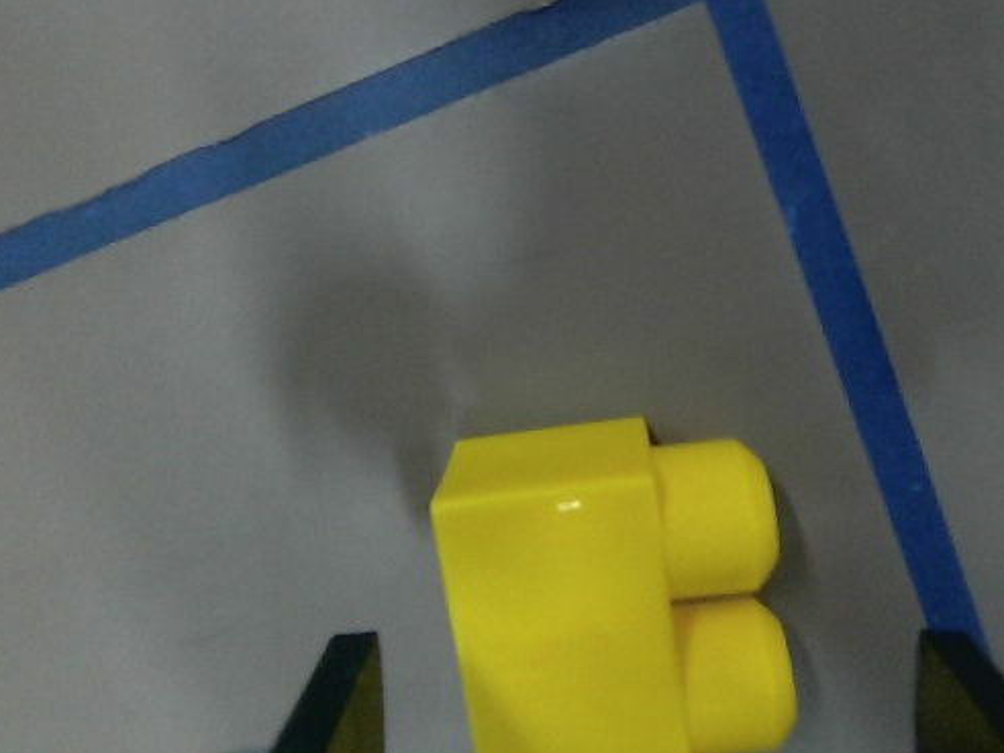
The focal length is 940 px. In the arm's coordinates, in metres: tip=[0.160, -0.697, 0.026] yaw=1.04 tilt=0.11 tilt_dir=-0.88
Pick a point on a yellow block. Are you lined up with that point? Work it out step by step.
Yellow block: pixel (576, 637)
Spot straight below the gripper: (654, 650)
Error right in the picture ~ -0.012 m
Error up in the picture ~ 0.005 m
Picture right, in the arm's axes = (cos(yaw), sin(yaw)) = (cos(1.04), sin(1.04)) = (0.506, 0.862)
Picture up, in the arm's axes = (-sin(yaw), cos(yaw)) = (-0.862, 0.506)
Move = error right * picture right + error up * picture up = -0.012 * (0.506, 0.862) + 0.005 * (-0.862, 0.506) = (-0.010, -0.008) m
New position = tip + move = (0.160, -0.697) + (-0.010, -0.008) = (0.150, -0.705) m
Length of the move = sqrt((-0.010)**2 + (-0.008)**2) = 0.013 m
Lined up (within 0.02 m)? 0.013 < 0.02, so yes
